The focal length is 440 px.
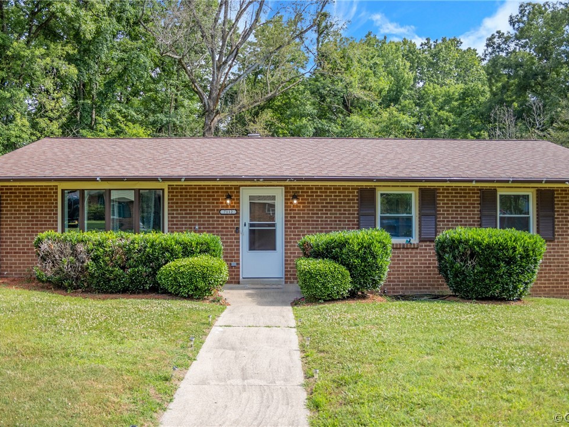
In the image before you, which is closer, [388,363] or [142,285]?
[388,363]

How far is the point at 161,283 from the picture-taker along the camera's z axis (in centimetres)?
845

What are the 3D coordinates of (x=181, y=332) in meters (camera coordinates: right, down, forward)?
(-1.43, 1.65, 6.20)

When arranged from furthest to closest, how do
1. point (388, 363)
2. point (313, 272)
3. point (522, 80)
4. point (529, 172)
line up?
1. point (522, 80)
2. point (529, 172)
3. point (313, 272)
4. point (388, 363)

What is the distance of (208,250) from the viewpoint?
912cm

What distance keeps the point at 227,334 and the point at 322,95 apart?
1969 centimetres

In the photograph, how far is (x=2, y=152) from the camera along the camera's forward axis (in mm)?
19391

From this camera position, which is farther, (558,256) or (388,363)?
(558,256)

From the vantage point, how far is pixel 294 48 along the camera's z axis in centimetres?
2381

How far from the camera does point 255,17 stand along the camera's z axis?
23.6 metres

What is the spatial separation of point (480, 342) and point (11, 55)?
871 inches

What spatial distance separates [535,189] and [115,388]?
9.84 m

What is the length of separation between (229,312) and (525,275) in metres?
5.75

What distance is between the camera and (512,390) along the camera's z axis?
4140mm

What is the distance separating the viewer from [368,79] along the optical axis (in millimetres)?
25179

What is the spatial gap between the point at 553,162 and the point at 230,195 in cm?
805

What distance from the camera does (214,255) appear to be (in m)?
9.20

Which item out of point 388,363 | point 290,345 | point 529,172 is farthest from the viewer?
point 529,172

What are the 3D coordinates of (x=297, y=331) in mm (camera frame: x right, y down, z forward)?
(191, 1721, 6470)

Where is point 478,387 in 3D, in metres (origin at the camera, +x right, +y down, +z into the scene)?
(1.87, 1.68, 4.21)

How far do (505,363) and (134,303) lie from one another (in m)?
5.91

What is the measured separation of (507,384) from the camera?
4.28 meters
